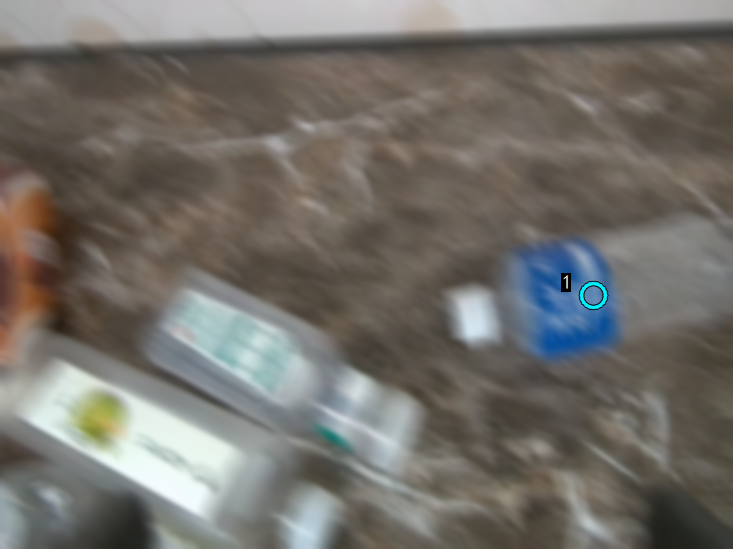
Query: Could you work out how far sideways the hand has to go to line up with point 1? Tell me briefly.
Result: From here, 11.2 centimetres to the right.
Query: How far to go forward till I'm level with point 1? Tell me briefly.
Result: Approximately 17.6 centimetres.
